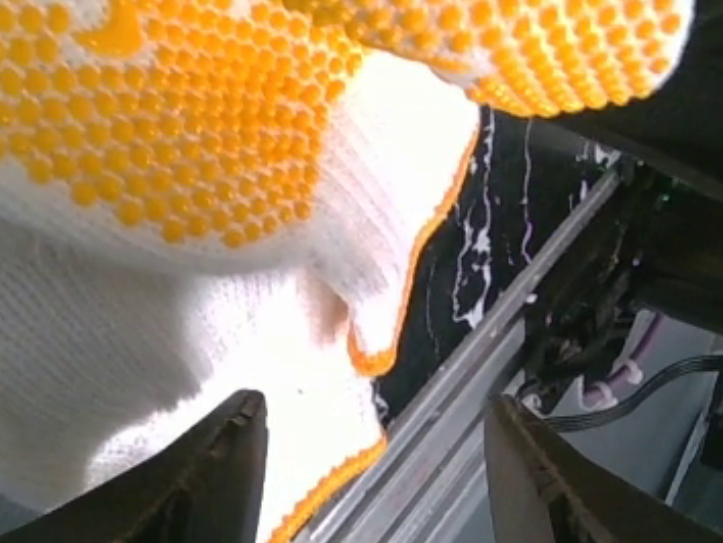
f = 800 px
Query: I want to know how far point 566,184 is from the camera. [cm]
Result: Approximately 30.7 cm.
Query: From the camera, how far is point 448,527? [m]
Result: Around 0.314 m.
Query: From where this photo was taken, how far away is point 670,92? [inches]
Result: About 6.2 in from the camera.
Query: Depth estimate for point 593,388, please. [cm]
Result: Depth: 42.9 cm.
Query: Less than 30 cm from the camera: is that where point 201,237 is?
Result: yes
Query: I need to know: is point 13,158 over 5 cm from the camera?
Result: yes
